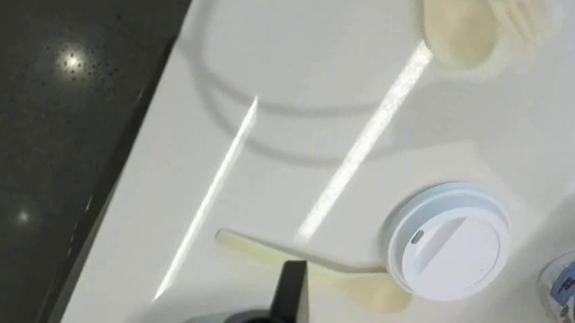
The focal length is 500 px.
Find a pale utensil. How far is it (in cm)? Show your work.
Pixel: (459, 16)
Edge pixels: (424, 18), (492, 11)
Apparent size = √((492 − 424)² + (18 − 11)²) = 68 px
Physical size ≈ 3.7 cm
Depth = focal length × physical size / apparent size = 500 × 3.7 / 68 = 27.2 cm
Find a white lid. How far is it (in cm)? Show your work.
Pixel: (447, 233)
Edge pixels: (384, 241), (508, 241)
Apparent size = 508 − 384 = 124 px
Physical size ≈ 9.2 cm
Depth = focal length × physical size / apparent size = 500 × 9.2 / 124 = 37.1 cm
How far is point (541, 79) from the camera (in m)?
0.294
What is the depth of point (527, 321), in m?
0.412
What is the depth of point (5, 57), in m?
1.111
